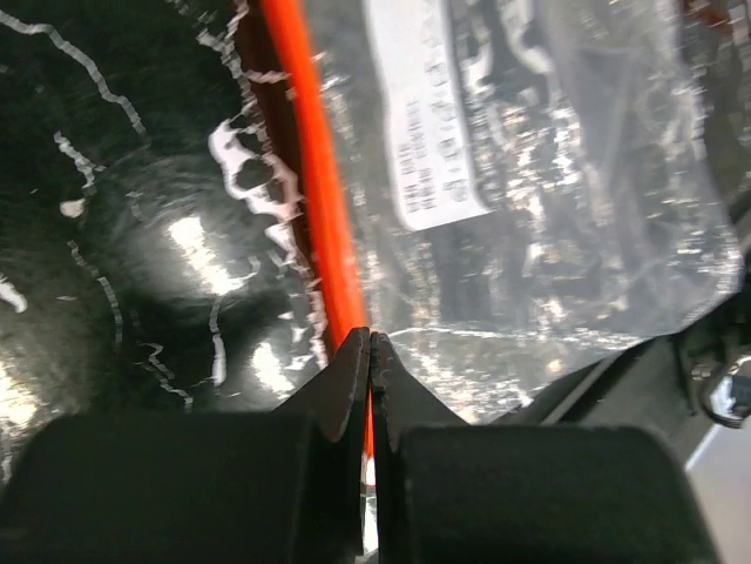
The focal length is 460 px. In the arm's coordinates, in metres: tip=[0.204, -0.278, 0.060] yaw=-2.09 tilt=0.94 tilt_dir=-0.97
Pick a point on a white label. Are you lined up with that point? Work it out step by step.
White label: at (428, 149)
Spot straight below the gripper: (308, 325)
Error right in the image ≈ 0.059 m
Error up in the image ≈ 0.081 m
Image right, in the arm's axes = (cos(yaw), sin(yaw)) = (cos(-2.09), sin(-2.09)) = (-0.496, -0.868)
Image up, in the arm's axes = (-sin(yaw), cos(yaw)) = (0.868, -0.496)
Move = error right · image right + error up · image up = 0.059 · (-0.496, -0.868) + 0.081 · (0.868, -0.496) = (0.041, -0.091) m
Target = tip + move = (0.204, -0.278) + (0.041, -0.091) = (0.245, -0.369) m
Length of the move = √(0.041² + (-0.091)²) = 0.100 m
Lined up (within 0.02 m)? 0.100 ≥ 0.02, so no
